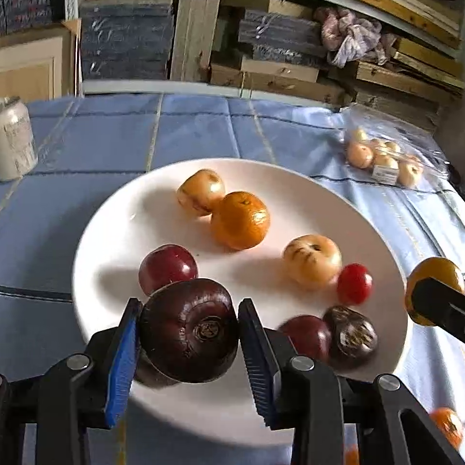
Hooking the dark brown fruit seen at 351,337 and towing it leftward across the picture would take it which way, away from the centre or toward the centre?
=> toward the centre
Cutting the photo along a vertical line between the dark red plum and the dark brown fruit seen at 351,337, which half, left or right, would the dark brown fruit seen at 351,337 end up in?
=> right
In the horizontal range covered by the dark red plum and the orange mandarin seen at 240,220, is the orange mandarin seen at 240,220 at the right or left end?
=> right
